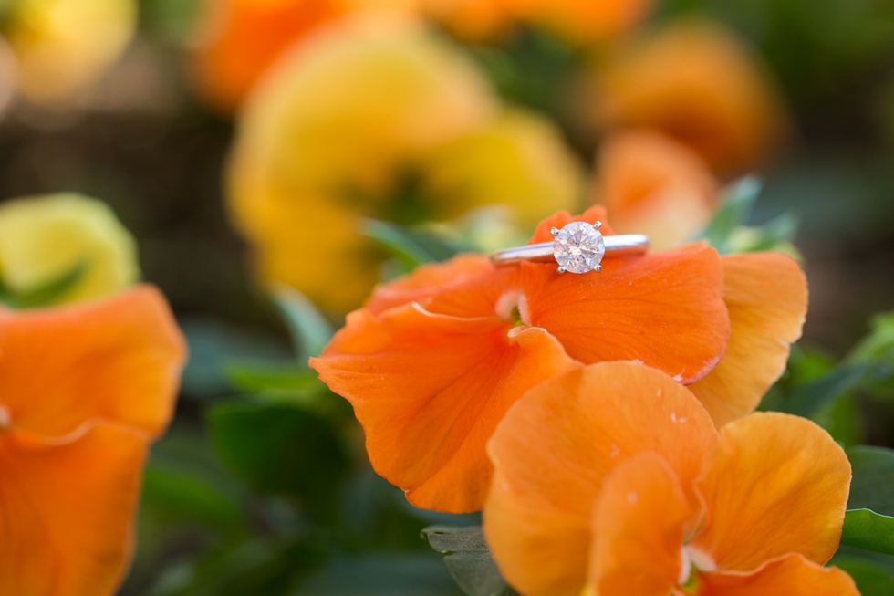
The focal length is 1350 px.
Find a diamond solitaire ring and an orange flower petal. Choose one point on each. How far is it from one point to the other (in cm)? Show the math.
Diamond solitaire ring: at (575, 247), depth ≈ 16.6 cm
Orange flower petal: at (435, 393), depth ≈ 16.3 cm
Difference across the image ≈ 2.5 cm
Depth difference = 16.6 − 16.3 = 0.3 cm
Distance = √(difference across the image² + depth difference²) = √(2.5² + 0.3²) = 2.5 cm
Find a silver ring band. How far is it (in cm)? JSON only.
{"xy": [547, 254], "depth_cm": 16.8}
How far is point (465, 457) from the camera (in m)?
0.157
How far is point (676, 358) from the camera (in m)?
0.157
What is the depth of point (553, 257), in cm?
16.9
